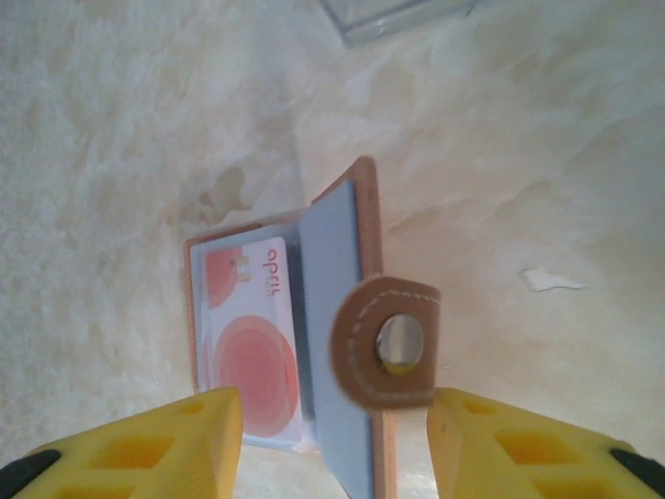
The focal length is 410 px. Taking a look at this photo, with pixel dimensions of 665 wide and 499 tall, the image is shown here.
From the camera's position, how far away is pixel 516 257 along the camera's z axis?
0.423 feet

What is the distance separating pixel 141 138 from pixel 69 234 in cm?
13.4

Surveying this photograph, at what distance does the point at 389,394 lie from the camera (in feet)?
0.26

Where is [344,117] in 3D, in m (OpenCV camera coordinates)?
(0.005, -0.057, 0.172)

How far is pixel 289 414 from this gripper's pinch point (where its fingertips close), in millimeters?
87

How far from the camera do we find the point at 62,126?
0.36m

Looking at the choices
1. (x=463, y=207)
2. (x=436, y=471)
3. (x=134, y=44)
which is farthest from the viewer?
(x=134, y=44)

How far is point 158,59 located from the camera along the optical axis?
0.865 feet

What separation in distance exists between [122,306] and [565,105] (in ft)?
0.93

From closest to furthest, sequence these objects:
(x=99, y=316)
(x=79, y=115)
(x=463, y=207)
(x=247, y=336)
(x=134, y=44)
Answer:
(x=463, y=207), (x=247, y=336), (x=134, y=44), (x=99, y=316), (x=79, y=115)

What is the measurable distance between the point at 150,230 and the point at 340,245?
18.4 cm

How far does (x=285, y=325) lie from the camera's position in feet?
0.57

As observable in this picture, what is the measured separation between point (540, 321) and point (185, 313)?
189 millimetres

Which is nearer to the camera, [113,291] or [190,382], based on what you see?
[190,382]

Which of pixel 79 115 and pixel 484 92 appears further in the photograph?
pixel 79 115

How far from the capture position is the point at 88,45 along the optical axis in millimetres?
330

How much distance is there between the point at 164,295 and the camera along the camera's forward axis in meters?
0.25

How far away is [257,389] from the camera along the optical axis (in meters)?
0.18

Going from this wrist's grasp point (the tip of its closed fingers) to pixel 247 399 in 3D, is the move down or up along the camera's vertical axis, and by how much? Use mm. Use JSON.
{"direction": "down", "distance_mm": 31}

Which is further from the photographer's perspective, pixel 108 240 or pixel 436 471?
pixel 108 240

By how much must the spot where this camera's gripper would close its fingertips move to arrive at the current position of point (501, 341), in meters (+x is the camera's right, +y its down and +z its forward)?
(0.053, -0.007, 0.037)

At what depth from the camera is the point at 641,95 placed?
11.1 centimetres

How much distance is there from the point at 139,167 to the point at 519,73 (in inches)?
9.41

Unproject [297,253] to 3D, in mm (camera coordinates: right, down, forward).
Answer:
(-15, 0, 172)

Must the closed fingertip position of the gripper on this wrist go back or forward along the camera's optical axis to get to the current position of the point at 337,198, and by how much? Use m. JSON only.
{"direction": "forward", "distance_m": 0.033}

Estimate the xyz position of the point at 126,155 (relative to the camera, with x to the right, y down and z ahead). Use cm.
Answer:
(-14.6, -7.0, 28.7)
